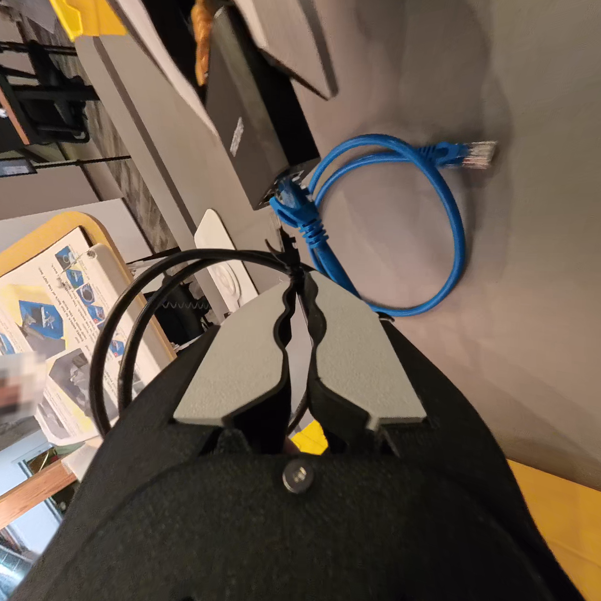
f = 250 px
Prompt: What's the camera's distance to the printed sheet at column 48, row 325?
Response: Estimated at 385 millimetres.

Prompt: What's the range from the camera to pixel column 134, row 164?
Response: It's about 3073 millimetres away.

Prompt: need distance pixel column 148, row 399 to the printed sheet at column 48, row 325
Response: I get 468 millimetres.

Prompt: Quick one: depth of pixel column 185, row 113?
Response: It's about 347 millimetres away.

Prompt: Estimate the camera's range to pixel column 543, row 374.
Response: Estimated at 161 millimetres.

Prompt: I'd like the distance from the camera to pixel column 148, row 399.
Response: About 67 millimetres.

